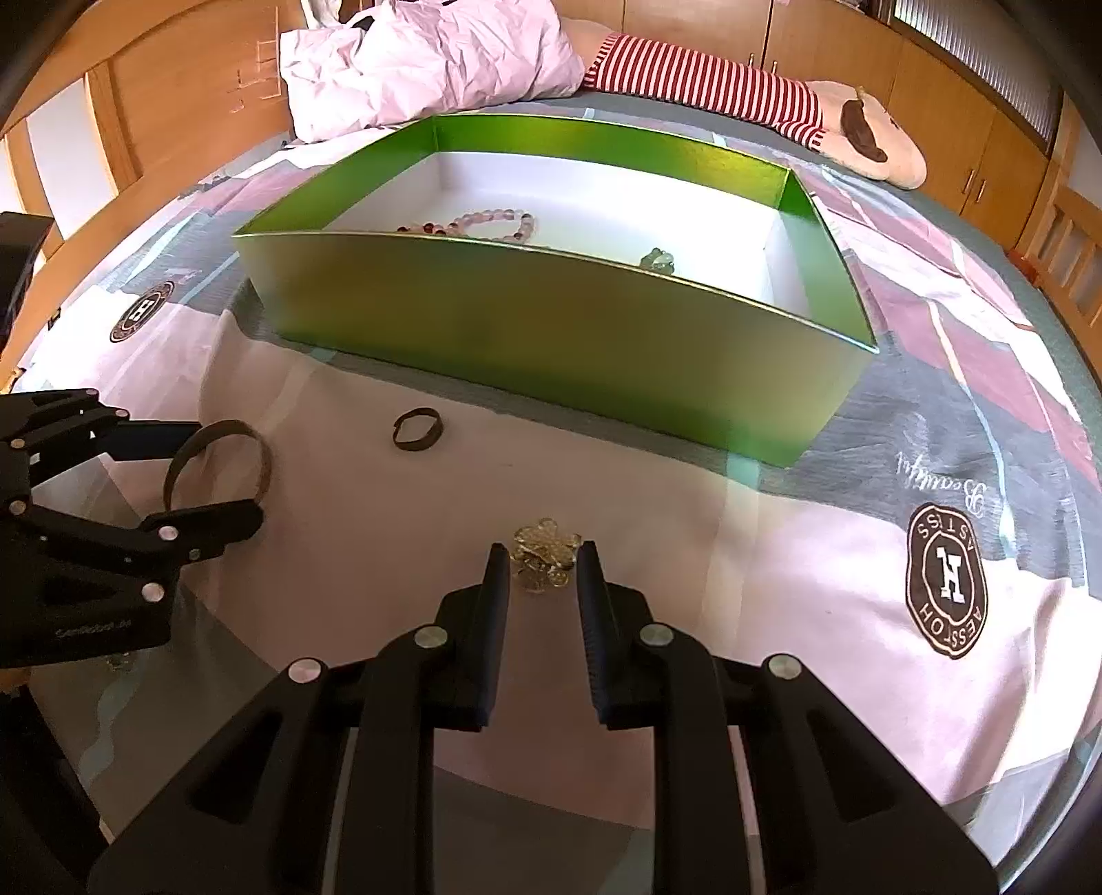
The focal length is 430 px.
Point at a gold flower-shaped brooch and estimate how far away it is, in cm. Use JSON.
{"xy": [543, 546], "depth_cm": 13.6}
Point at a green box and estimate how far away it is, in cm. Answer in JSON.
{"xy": [551, 323], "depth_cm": 14.2}
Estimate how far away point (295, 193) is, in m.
0.17
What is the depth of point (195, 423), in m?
0.16
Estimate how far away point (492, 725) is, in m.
0.11
